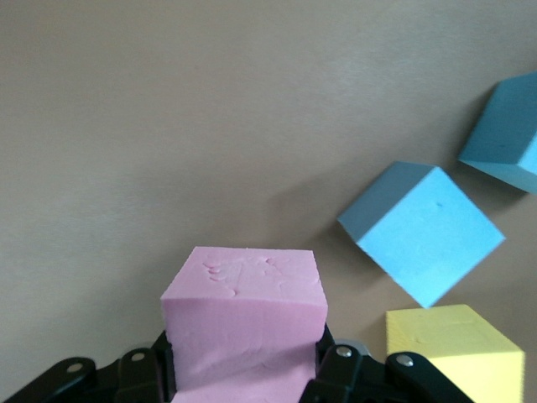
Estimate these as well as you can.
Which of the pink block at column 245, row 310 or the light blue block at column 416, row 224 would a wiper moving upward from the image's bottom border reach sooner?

The pink block

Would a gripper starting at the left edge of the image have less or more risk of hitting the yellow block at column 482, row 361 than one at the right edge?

Less

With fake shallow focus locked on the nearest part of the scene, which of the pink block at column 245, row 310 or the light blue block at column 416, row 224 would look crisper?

The pink block

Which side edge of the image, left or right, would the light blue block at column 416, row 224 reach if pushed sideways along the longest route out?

Left

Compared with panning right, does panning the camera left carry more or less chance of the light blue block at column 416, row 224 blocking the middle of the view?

Less

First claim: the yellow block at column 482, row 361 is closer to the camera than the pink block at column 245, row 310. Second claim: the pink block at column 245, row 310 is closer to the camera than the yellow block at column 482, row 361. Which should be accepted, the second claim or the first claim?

The second claim

